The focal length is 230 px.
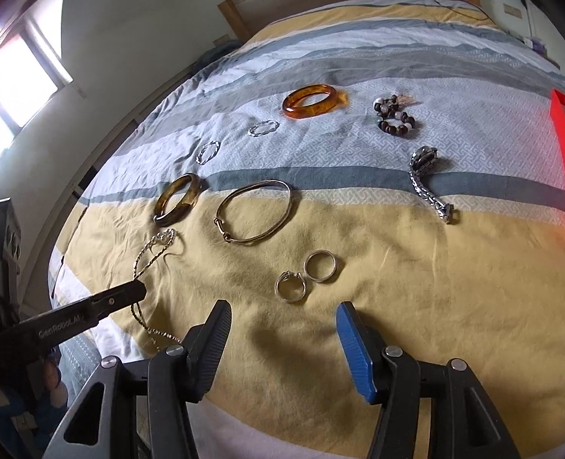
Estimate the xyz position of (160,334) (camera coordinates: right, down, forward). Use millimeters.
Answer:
(-97, 81, 152)

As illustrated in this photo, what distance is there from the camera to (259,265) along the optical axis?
0.153 meters

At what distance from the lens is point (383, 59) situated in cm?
29.2

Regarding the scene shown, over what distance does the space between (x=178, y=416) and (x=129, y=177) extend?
51.9cm

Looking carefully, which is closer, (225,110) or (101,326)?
(101,326)

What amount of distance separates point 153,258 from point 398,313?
21.7 centimetres

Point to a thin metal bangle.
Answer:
(255, 217)

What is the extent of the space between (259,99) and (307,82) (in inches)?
3.28

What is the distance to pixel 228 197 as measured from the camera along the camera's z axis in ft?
0.692

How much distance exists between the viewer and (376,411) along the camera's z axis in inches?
3.12

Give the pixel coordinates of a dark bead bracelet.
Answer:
[393,117]

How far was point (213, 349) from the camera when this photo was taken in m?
0.083

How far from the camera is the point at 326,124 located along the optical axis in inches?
8.82

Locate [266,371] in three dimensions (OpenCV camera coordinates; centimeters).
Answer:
(-0.9, 7.6, 10.8)

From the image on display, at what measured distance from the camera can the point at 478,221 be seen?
0.353 feet

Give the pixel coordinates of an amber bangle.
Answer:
[312,101]

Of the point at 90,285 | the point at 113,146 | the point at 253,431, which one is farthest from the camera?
the point at 113,146

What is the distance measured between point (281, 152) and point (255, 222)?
3.27 inches

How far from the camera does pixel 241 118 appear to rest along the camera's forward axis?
318 mm

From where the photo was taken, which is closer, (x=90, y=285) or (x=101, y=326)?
(x=101, y=326)

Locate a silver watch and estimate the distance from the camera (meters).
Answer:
(423, 158), 0.143 meters
